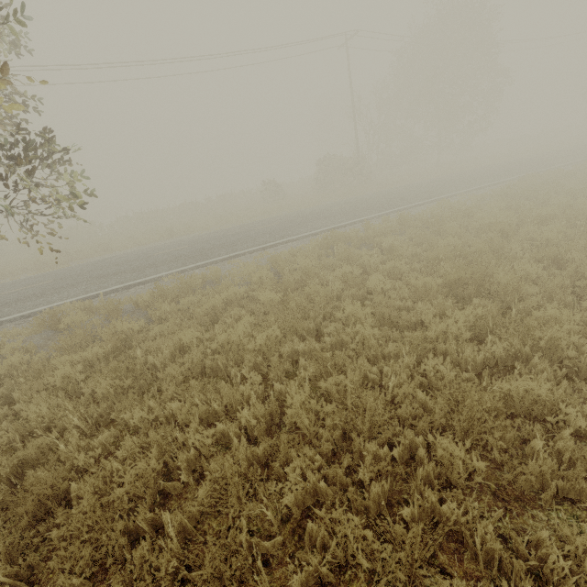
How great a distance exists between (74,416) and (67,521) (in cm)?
179

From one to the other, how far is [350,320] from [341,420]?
81.5 inches

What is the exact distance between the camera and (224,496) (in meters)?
2.95

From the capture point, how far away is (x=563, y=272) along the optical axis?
5.78 meters

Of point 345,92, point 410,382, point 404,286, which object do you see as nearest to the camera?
point 410,382

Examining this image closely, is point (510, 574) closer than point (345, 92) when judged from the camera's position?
Yes

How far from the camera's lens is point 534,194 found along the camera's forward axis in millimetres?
11820

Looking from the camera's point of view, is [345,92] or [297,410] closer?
[297,410]

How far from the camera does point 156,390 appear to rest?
493 centimetres

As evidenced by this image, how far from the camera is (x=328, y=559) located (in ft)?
7.61

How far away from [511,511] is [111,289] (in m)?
11.5

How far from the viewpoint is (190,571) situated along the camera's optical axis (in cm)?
265

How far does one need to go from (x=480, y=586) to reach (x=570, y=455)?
1547 millimetres

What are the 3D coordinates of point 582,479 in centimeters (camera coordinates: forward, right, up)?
(259, 255, -164)

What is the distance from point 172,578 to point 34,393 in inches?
170

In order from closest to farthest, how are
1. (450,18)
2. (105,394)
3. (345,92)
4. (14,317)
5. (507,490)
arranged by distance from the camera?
(507,490) < (105,394) < (14,317) < (450,18) < (345,92)

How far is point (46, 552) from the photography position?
301cm

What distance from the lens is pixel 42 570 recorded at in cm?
286

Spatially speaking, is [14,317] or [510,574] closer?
[510,574]

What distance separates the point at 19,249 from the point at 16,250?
322mm

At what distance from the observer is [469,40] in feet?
86.8
